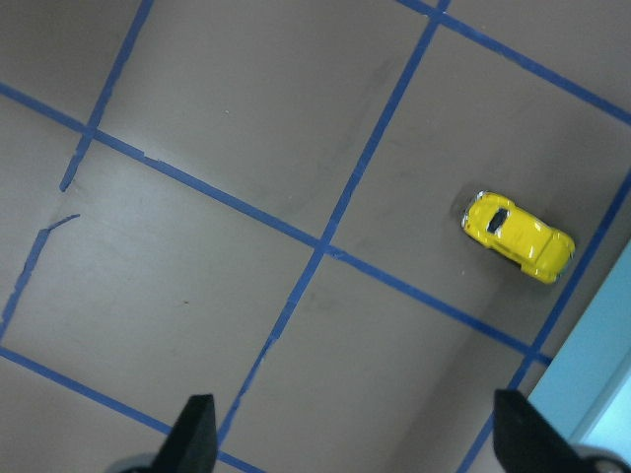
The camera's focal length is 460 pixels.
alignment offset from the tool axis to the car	6.1 inches to the right, then 1.5 inches up
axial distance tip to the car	10.2 inches
